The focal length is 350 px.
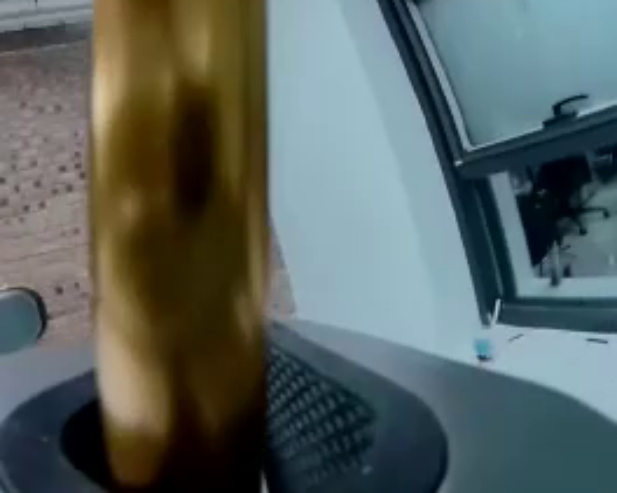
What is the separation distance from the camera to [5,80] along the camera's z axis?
4.375 ft

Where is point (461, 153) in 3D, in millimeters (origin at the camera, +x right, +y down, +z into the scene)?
(599, -333, 1328)

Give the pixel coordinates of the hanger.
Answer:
[181,94]

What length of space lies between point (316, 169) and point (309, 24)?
66.4 cm

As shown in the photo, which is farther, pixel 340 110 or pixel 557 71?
pixel 340 110

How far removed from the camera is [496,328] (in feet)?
4.789

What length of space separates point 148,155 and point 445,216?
1432 millimetres

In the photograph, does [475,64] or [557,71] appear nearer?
[557,71]

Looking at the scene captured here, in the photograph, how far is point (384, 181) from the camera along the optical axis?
1330 millimetres

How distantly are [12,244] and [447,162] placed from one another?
6.743ft

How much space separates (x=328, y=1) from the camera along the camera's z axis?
1179 mm

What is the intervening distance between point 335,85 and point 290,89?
1.101 ft

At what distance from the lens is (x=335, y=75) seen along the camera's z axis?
132.1 cm

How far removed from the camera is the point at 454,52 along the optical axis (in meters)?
1.223

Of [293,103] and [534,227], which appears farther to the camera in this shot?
[293,103]

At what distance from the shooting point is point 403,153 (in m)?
1.267

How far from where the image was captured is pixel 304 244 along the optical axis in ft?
6.464

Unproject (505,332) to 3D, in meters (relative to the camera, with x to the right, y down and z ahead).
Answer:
(0.780, 0.365, 1.411)
